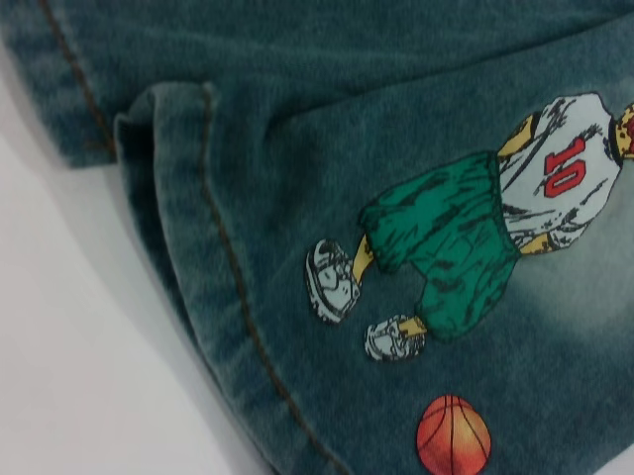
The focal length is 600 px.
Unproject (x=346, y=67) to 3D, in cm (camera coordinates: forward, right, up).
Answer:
(19.4, 1.1, 5.6)

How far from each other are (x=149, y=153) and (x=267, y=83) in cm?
3.9

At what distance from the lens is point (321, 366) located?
0.594 feet

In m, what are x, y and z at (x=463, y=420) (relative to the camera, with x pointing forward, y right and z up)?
(0.202, 0.051, -0.059)

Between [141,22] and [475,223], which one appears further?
[475,223]

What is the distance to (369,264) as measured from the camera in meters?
0.193

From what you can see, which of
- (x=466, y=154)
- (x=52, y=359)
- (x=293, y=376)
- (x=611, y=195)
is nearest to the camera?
(x=52, y=359)

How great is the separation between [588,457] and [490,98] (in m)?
0.133

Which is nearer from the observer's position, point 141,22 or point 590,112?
point 141,22

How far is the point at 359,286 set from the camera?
190mm

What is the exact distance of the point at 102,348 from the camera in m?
0.160

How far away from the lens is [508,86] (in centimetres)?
20.2

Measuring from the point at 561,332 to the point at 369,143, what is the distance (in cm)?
10.9

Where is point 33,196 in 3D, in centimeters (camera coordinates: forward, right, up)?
(15.8, -7.2, 1.2)

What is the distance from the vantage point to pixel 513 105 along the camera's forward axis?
0.671 ft

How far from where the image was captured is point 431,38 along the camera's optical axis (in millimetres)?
218

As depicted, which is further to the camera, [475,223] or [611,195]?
[611,195]

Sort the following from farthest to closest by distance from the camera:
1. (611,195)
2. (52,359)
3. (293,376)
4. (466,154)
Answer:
(611,195) > (466,154) > (293,376) > (52,359)

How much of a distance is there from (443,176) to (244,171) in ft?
0.232

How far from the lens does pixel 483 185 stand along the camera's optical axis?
0.689 ft

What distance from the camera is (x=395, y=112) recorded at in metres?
0.186

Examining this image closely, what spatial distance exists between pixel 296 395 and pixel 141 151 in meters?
0.081
